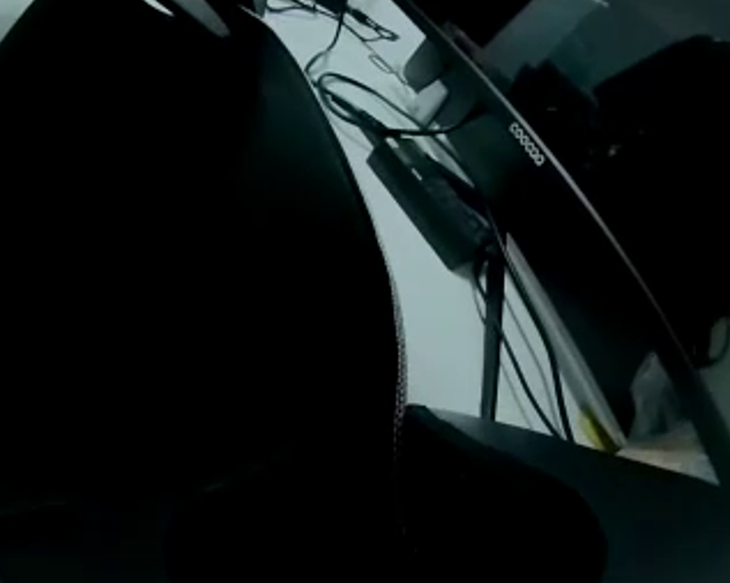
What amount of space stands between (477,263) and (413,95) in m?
0.30

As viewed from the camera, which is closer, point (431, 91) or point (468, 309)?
point (468, 309)

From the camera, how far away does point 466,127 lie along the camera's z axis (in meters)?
0.39

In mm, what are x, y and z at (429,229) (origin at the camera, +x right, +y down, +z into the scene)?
(54, -52, 286)

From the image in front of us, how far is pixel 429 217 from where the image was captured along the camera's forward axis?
0.28 metres

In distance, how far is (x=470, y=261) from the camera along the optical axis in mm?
305

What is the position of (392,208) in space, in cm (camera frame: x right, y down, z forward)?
(2.3, -7.0, 28.7)

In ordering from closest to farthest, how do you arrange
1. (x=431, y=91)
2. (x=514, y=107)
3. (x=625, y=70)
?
(x=625, y=70) < (x=514, y=107) < (x=431, y=91)

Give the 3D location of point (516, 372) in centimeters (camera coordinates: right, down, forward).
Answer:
(11.8, 6.6, 26.1)

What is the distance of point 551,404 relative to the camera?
0.857ft

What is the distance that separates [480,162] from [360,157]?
163 millimetres

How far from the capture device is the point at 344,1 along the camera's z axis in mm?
501

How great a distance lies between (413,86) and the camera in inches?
17.78

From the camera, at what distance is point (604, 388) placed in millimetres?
290

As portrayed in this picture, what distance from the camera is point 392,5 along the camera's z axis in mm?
593

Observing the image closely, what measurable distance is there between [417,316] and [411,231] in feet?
0.27

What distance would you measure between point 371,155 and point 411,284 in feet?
0.42

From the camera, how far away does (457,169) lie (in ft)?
1.26

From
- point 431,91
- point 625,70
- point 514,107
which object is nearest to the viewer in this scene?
point 625,70

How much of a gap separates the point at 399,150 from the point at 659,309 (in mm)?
233

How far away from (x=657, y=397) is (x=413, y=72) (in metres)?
0.50
